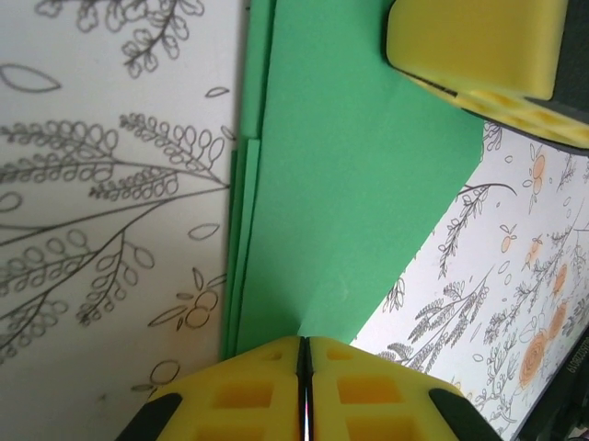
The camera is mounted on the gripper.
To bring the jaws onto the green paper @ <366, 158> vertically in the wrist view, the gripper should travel 4.5 centimeters up.
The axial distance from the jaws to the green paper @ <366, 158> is 2.5 centimeters.
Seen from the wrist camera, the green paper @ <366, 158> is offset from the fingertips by 1.7 centimeters to the right.
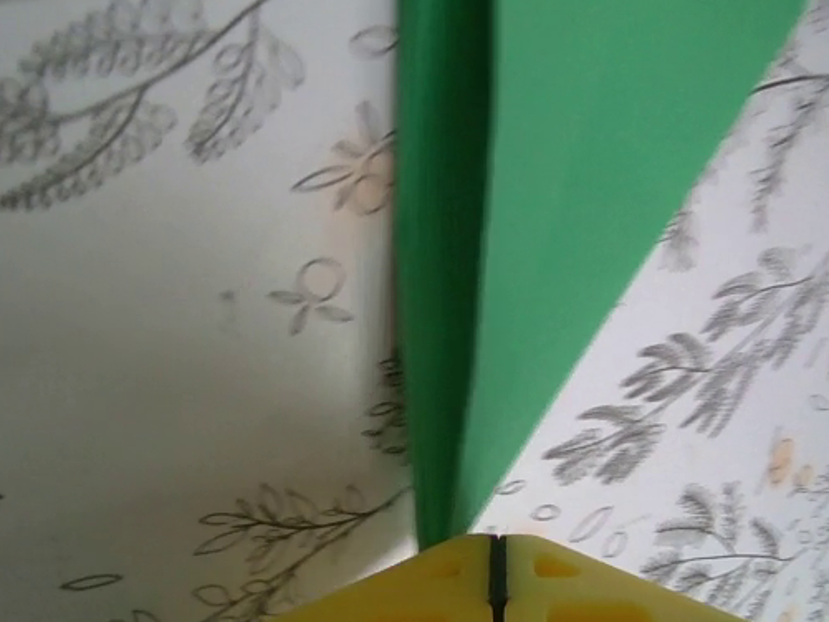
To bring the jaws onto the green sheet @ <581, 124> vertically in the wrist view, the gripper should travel 5.8 centimeters up.
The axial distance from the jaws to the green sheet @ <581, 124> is 2.7 centimeters.
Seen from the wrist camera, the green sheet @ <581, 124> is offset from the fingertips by 1.2 centimeters to the right.
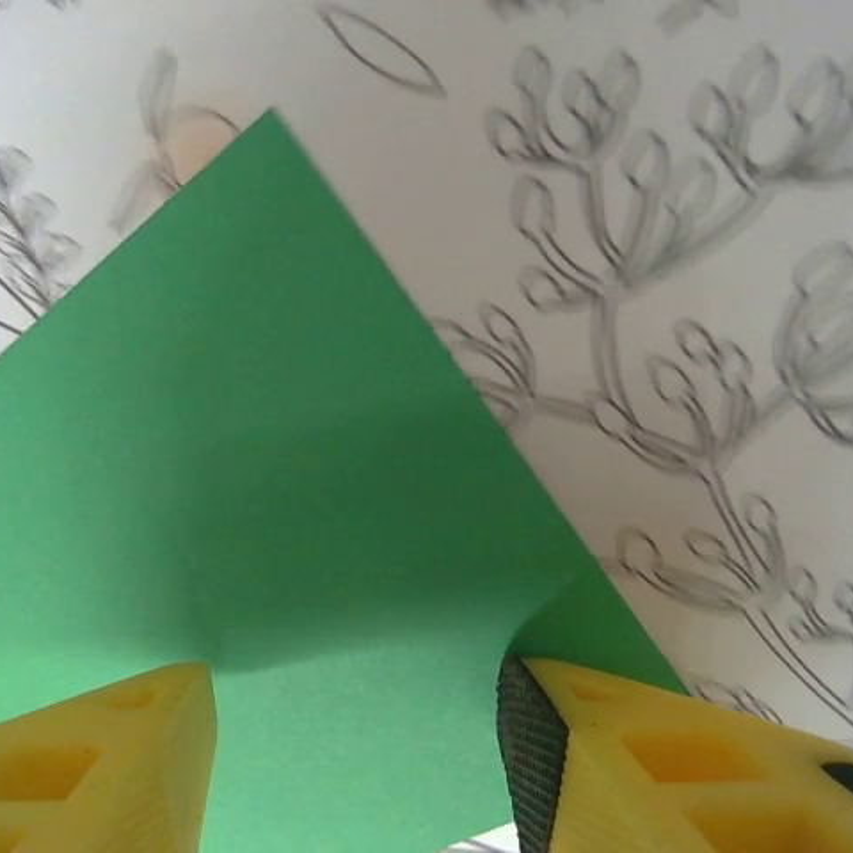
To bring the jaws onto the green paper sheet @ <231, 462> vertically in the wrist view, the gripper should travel 3.0 centimeters up.
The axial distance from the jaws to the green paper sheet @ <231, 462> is 0.9 centimeters.
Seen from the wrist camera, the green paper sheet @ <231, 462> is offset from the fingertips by 1.7 centimeters to the left.
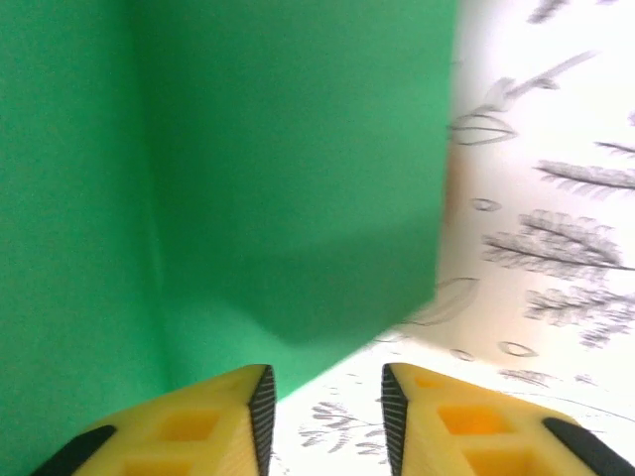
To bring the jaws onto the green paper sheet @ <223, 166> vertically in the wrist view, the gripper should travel 4.4 centimeters up.
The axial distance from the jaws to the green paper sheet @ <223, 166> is 3.2 centimeters.
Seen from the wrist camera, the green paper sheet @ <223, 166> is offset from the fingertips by 2.8 centimeters to the left.
